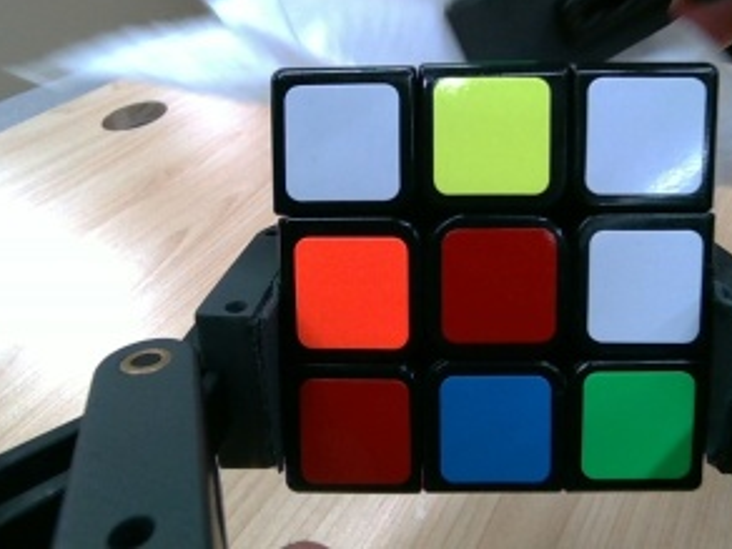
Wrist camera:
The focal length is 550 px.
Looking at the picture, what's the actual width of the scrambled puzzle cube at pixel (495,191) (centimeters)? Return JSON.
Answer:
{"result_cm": 6.0}
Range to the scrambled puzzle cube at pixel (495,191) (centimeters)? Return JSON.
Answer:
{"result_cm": 7.5}
